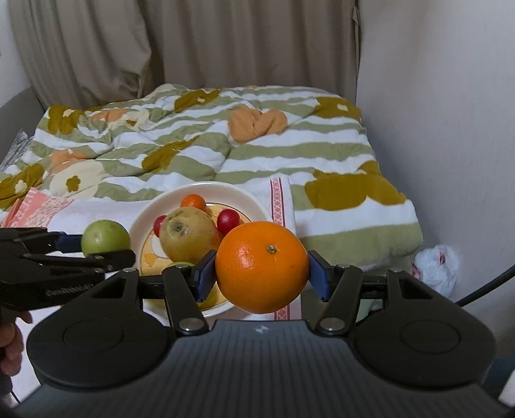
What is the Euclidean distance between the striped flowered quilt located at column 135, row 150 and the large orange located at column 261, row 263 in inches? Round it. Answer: 33 inches
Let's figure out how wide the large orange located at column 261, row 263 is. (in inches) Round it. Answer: 2 inches
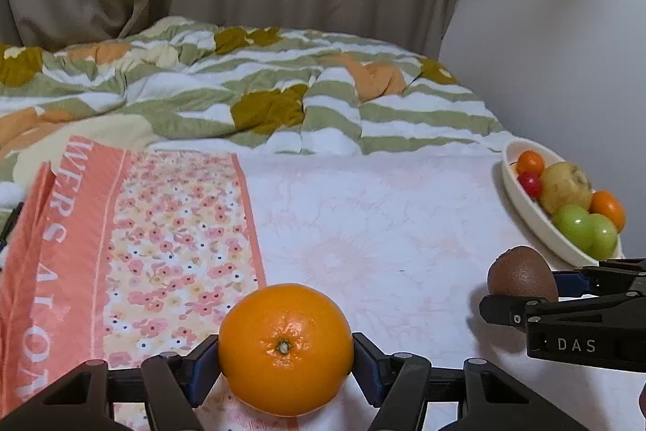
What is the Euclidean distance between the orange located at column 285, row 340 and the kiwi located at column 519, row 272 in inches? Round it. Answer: 6 inches
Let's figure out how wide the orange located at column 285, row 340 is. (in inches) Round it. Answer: 2 inches
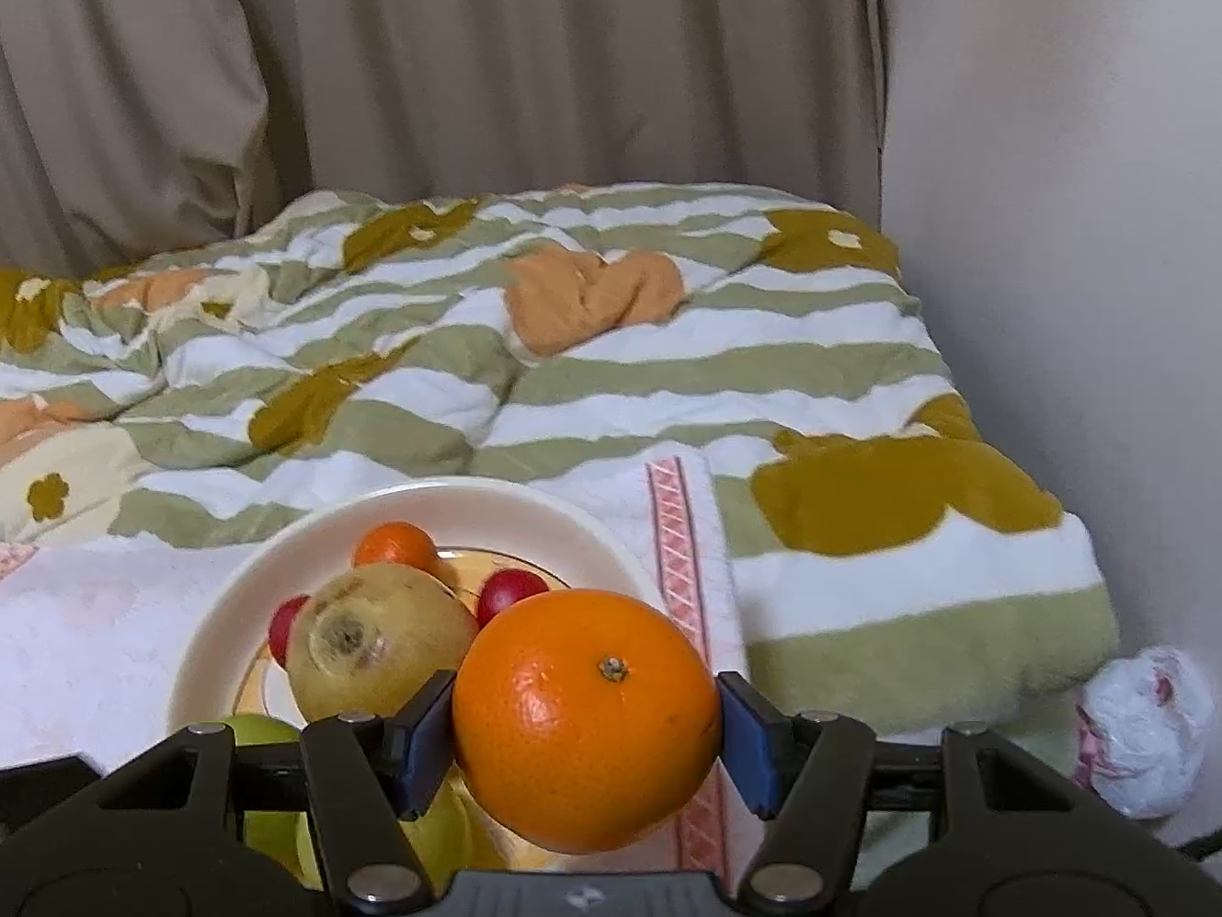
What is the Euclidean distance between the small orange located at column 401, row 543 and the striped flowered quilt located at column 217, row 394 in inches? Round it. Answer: 25 inches
